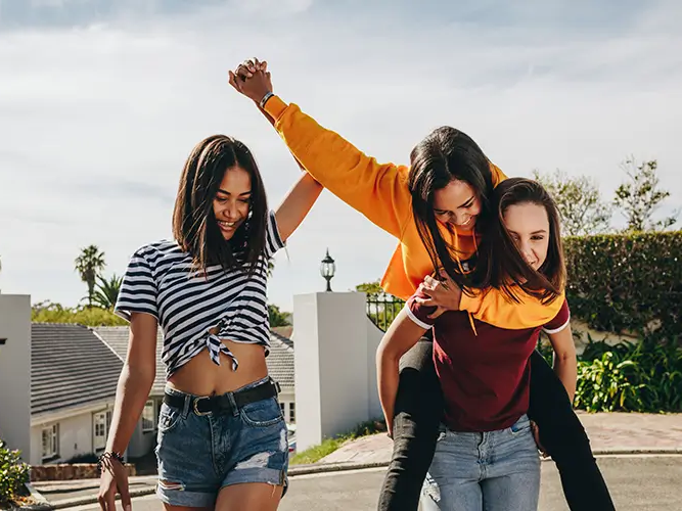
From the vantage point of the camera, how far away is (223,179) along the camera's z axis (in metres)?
2.52

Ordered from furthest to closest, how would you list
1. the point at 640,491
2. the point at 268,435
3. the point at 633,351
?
the point at 633,351 > the point at 640,491 > the point at 268,435

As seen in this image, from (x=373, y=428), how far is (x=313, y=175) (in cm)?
931

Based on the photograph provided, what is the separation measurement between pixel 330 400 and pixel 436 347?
9.31m

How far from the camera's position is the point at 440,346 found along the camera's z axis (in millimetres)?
2728

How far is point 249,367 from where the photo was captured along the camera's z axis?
8.31 feet

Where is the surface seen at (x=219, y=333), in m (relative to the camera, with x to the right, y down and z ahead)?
(-0.38, 0.24, 2.52)

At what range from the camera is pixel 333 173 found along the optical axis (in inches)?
111

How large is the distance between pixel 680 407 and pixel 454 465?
9951 millimetres

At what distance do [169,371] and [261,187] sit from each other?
66 cm

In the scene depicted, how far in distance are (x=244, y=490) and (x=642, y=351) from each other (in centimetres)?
1089

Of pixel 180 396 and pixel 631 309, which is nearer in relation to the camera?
pixel 180 396

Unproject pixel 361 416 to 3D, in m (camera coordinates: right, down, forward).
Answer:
(0.30, 2.37, 12.00)

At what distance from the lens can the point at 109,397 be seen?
867 inches

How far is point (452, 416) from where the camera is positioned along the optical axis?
8.77 feet

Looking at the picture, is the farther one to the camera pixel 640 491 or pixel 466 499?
pixel 640 491

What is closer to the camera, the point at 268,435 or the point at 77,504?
the point at 268,435

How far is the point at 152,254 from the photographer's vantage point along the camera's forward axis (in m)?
2.60

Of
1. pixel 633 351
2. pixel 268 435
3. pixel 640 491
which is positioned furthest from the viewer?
pixel 633 351

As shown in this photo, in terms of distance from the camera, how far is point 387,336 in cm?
277

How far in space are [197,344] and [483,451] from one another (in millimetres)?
985

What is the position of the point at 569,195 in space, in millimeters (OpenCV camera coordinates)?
(6482, -1701, 23178)

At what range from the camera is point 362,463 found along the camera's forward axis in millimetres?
8744
